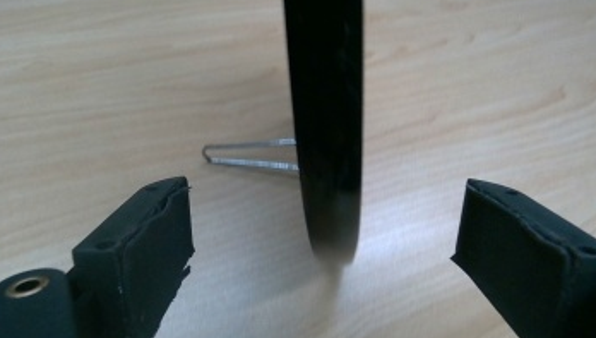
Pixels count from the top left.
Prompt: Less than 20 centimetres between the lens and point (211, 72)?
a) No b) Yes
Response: a) No

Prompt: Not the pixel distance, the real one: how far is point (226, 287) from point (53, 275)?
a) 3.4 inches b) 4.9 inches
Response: b) 4.9 inches

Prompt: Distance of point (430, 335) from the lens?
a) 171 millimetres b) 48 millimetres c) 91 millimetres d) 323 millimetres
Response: a) 171 millimetres

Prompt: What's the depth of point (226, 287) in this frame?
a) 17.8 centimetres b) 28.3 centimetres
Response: a) 17.8 centimetres

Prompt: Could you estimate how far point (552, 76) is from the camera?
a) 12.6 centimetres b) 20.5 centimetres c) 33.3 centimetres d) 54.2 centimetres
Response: c) 33.3 centimetres

